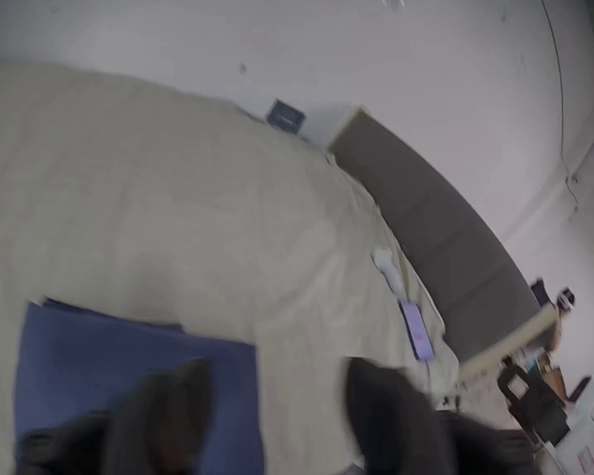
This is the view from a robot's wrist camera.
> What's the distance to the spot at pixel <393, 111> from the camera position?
It's roughly 118 centimetres from the lens.
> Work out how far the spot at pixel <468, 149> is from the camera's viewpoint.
I'd say 135 centimetres.
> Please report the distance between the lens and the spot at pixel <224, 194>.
Depth: 45 centimetres.
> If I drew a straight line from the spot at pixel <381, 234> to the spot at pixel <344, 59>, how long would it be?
Estimated: 88 centimetres.
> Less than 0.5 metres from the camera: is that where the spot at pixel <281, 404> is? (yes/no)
Yes.
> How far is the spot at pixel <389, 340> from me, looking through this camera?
It's 45 centimetres away.
